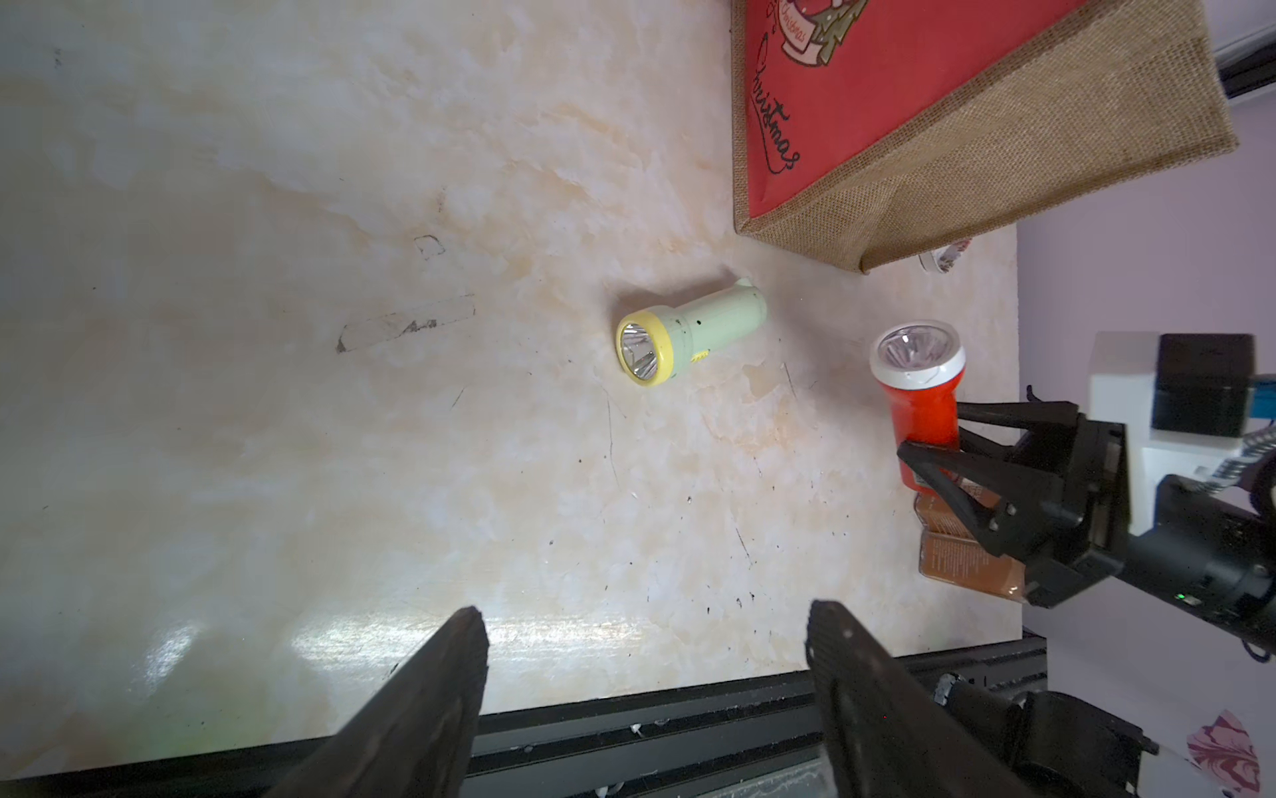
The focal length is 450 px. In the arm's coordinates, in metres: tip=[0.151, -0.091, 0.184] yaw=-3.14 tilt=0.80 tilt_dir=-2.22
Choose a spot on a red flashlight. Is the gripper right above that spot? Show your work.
Red flashlight: at (922, 398)
Going straight down, the gripper lands at: (474, 521)
Error right in the picture ~ 0.220 m
Error up in the picture ~ 0.064 m
Picture right, in the arm's axes = (cos(yaw), sin(yaw)) = (cos(-3.14), sin(-3.14)) = (-1.000, -0.002)
Picture up, in the arm's axes = (-sin(yaw), cos(yaw)) = (0.002, -1.000)
Move = error right * picture right + error up * picture up = 0.220 * (-1.000, -0.002) + 0.064 * (0.002, -1.000) = (-0.220, -0.064) m
Target = tip + move = (0.151, -0.091) + (-0.220, -0.064) = (-0.069, -0.155) m
Distance to move = sqrt((-0.220)**2 + (-0.064)**2) = 0.229 m
Lined up (within 0.02 m)? 0.229 >= 0.02, so no
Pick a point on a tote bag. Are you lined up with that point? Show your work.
Tote bag: at (1002, 131)
Going straight down, the gripper lands at: (474, 521)
Error right in the picture ~ 0.287 m
Error up in the picture ~ 0.229 m
Picture right, in the arm's axes = (cos(yaw), sin(yaw)) = (cos(-3.14), sin(-3.14)) = (-1.000, -0.002)
Picture up, in the arm's axes = (-sin(yaw), cos(yaw)) = (0.002, -1.000)
Move = error right * picture right + error up * picture up = 0.287 * (-1.000, -0.002) + 0.229 * (0.002, -1.000) = (-0.287, -0.230) m
Target = tip + move = (0.151, -0.091) + (-0.287, -0.230) = (-0.136, -0.321) m
Distance to move = sqrt((-0.287)**2 + (-0.230)**2) = 0.368 m
Lined up (within 0.02 m)? 0.368 >= 0.02, so no
